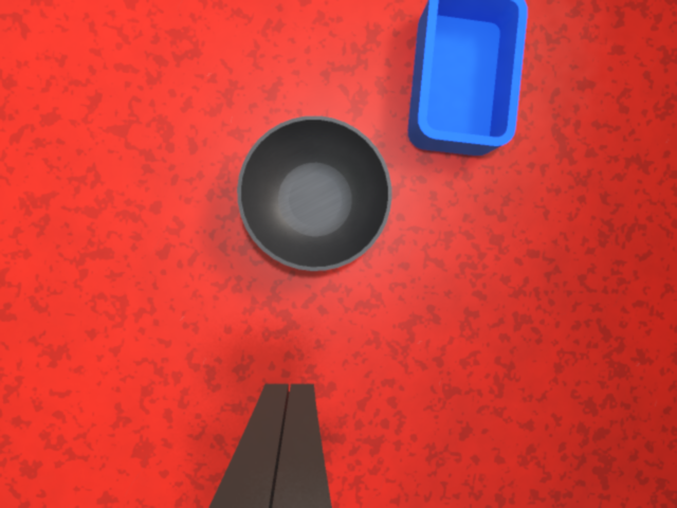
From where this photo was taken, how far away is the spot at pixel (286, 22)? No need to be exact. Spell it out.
three hundred forty-four millimetres
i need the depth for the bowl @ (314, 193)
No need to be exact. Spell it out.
three hundred forty-five millimetres
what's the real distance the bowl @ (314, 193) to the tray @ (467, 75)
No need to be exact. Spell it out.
one hundred seventy-eight millimetres
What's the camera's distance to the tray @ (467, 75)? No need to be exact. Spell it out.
three hundred fifty-three millimetres
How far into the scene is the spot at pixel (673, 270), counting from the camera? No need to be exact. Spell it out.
three hundred seventy-four millimetres
